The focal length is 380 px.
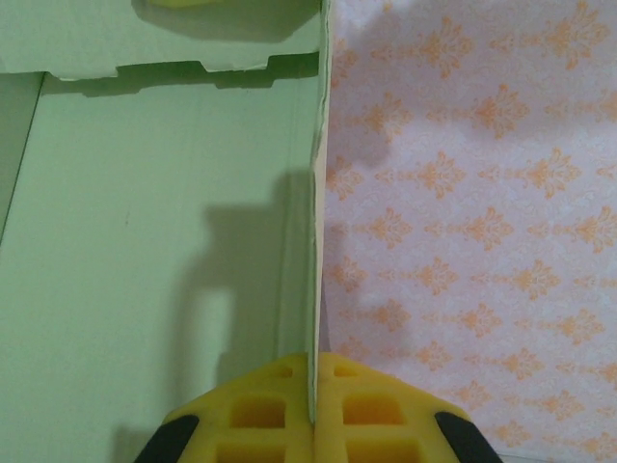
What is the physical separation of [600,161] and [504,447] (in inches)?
18.86

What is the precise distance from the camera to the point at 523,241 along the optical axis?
47.2cm

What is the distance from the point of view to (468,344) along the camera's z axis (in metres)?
0.553

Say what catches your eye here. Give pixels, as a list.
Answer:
- paper box [146,251]

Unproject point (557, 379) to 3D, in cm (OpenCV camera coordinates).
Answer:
(35.5, 21.9, 54.1)

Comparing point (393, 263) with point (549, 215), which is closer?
point (549, 215)

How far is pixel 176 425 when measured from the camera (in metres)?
0.061

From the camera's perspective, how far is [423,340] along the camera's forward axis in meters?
0.567

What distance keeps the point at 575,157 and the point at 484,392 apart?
1.217 feet

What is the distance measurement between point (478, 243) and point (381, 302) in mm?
160

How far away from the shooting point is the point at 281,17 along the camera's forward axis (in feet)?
0.352

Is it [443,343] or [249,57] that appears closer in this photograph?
[249,57]

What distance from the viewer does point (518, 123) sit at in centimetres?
41.9

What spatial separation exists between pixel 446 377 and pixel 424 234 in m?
0.249

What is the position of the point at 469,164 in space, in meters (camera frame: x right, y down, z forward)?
(0.187, -0.076, 0.449)

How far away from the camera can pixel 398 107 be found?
44.0 centimetres

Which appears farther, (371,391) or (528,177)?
(528,177)

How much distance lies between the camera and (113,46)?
0.109 m
